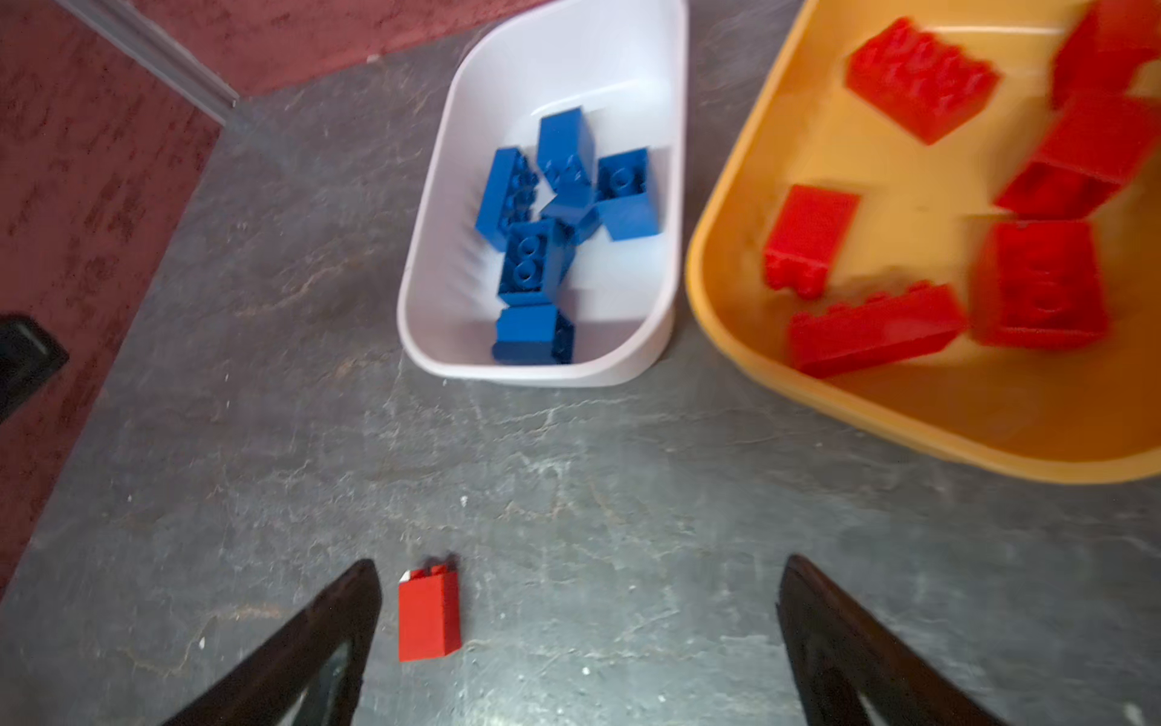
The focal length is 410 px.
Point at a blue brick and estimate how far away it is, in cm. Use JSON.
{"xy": [510, 192], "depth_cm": 28.7}
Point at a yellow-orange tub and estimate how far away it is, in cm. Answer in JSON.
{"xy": [1050, 417], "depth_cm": 16.4}
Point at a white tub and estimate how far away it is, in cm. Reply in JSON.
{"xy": [598, 56], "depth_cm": 29.6}
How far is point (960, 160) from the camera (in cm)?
21.1
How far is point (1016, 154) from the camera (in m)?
0.20
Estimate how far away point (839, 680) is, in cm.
7.5
